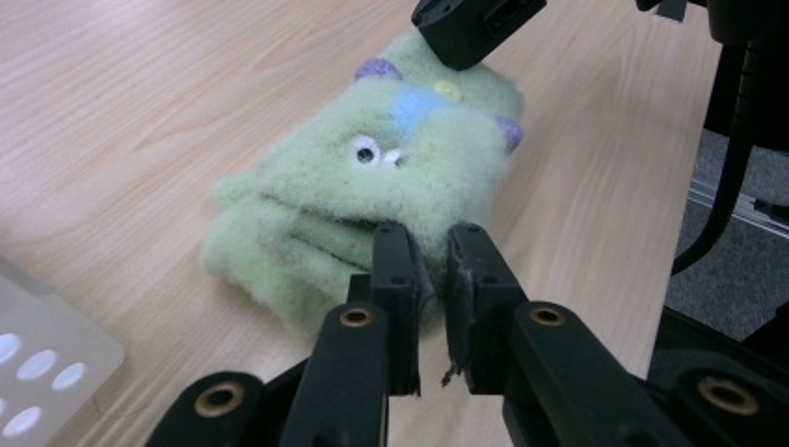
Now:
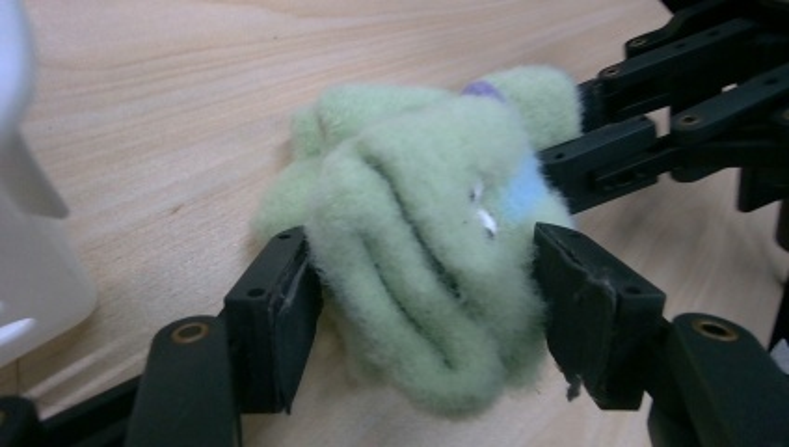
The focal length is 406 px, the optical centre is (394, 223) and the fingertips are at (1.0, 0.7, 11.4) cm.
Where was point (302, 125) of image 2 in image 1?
[221, 192]
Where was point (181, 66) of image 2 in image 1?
[137, 196]
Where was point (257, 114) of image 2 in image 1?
[193, 203]
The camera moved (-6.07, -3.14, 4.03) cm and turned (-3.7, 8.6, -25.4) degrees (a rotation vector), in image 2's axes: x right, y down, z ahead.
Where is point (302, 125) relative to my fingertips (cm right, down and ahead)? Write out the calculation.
Same point in image 1: (221, 192)
Lens distortion: small
Corrected for the turn = (221, 192) rotated by (3.7, -8.6, 25.4) degrees = (182, 71)
Parallax in x = 182 - 302 = -120 px
Pixels from centre = 182 - 394 = -212 px
Depth = (focal length * move right - pixels from centre * move ahead) / parallax = (406 * (-6.07) - (-212) * 4.03) / (-120) = (-2464.42 - (-854.36)) / (-120) = -1610.06 / (-120) = 13.4 cm
Right of the camera = (x - centre x) * depth / focal length = (302 - 394) * 13.4 / 406 = -3.0 cm
Down from the camera = (y - centre y) * depth / focal length = (125 - 223) * 13.4 / 406 = -3.2 cm
From the fingertips = (right, down, depth) - fingertips = (-3.0, -3.2, 13.4) - (1.0, 0.7, 11.4) = (-4.0, -3.9, 2.0) cm
Between the fingers? no
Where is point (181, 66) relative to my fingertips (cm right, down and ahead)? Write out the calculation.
Same point in image 1: (137, 196)
Lens distortion: small
Corrected for the turn = (137, 196) rotated by (3.7, -8.6, 25.4) degrees = (88, 29)
Parallax in x = 88 - 181 = -93 px
Pixels from centre = 88 - 394 = -306 px
Depth = (focal length * move right - pixels from centre * move ahead) / parallax = (406 * (-6.07) - (-306) * 4.03) / (-93) = (-2464.42 - (-1233.18)) / (-93) = -1231.24 / (-93) = 13.2 cm
Right of the camera = (x - centre x) * depth / focal length = (181 - 394) * 13.2 / 406 = -6.9 cm
Down from the camera = (y - centre y) * depth / focal length = (66 - 223) * 13.2 / 406 = -5.1 cm
From the fingertips = (right, down, depth) - fingertips = (-6.9, -5.1, 13.2) - (1.0, 0.7, 11.4) = (-7.9, -5.8, 1.8) cm
Between the fingers? no
